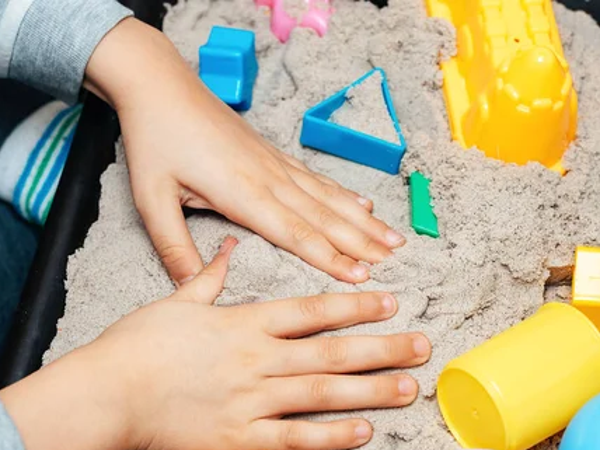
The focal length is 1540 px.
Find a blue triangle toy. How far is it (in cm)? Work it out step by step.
Position in the image: (352, 138)
Edges: (304, 114), (404, 153)
Span in pixels = sqrt((404 - 304)^2 + (153 - 114)^2) = 107 px
Physical span: about 4.8 cm
Distance = focal length * physical span / span in pixels = 1540 * 4.8 / 107 = 69.1 cm
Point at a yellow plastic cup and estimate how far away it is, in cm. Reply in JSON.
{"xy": [526, 380], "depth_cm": 58.5}
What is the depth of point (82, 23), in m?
0.676
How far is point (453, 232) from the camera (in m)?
0.647
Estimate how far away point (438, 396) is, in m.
0.609
